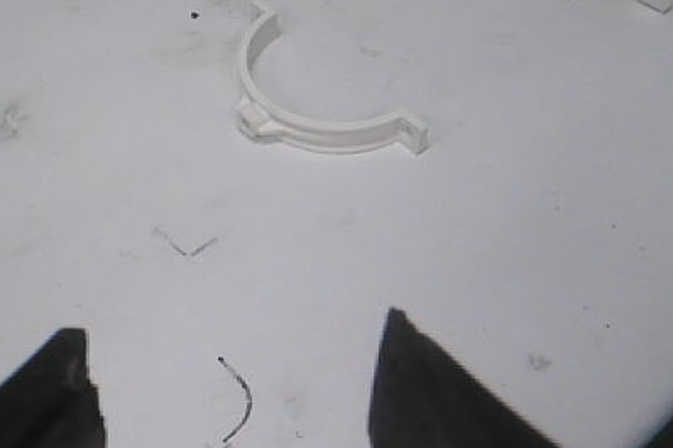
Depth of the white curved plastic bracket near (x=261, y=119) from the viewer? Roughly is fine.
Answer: roughly 0.47 meters
